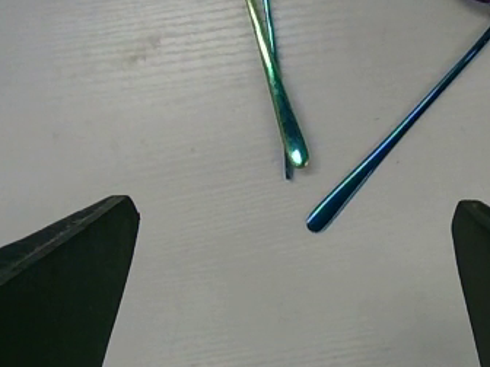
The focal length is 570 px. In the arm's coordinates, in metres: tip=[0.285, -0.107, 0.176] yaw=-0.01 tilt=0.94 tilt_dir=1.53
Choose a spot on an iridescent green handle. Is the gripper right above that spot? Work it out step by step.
Iridescent green handle: pixel (293, 140)
Going straight down, the gripper lands at: (293, 193)
Error right in the picture ≈ 0.001 m
Error up in the picture ≈ 0.029 m
Picture right, in the arm's axes = (cos(yaw), sin(yaw)) = (cos(-0.01), sin(-0.01)) = (1.000, -0.010)
Picture up, in the arm's axes = (-sin(yaw), cos(yaw)) = (0.010, 1.000)
Move = error right × picture right + error up × picture up = 0.001 × (1.000, -0.010) + 0.029 × (0.010, 1.000) = (0.001, 0.029) m
Target = tip + move = (0.285, -0.107) + (0.001, 0.029) = (0.286, -0.078) m
Length of the move = √(0.001² + 0.029²) = 0.029 m
Lined up (within 0.02 m)? 0.029 ≥ 0.02, so no
